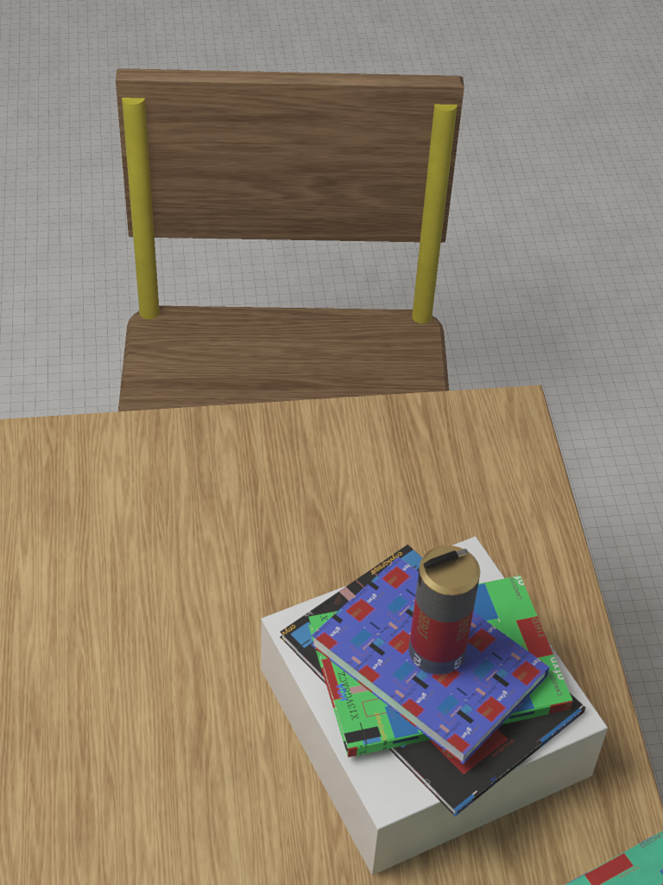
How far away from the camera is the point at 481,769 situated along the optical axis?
1377 millimetres

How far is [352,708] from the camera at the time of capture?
139.7cm

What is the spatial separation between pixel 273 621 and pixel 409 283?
1455 mm

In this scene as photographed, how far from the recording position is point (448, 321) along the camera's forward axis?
278.6cm

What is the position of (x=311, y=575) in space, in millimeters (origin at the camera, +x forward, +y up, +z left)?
(1639, -143, 22)

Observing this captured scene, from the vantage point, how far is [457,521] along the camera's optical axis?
1695mm

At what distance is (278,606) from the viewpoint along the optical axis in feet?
5.28

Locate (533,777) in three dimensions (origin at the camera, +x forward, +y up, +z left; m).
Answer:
(1.424, -0.313, -0.189)

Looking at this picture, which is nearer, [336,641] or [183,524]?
[336,641]

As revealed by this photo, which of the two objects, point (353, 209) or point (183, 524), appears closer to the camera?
point (183, 524)

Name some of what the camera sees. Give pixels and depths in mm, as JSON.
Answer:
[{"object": "book", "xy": [415, 692], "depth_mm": 1390}, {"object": "plug", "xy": [445, 558], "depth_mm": 1314}]

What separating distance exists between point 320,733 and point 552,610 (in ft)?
1.08

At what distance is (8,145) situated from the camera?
3.08 metres

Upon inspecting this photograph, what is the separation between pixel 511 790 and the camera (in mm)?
1423

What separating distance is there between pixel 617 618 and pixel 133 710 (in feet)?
3.48

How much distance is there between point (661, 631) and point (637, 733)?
33.48 inches

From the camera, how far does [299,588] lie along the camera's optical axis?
5.336 feet

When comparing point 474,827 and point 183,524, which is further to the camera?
point 183,524
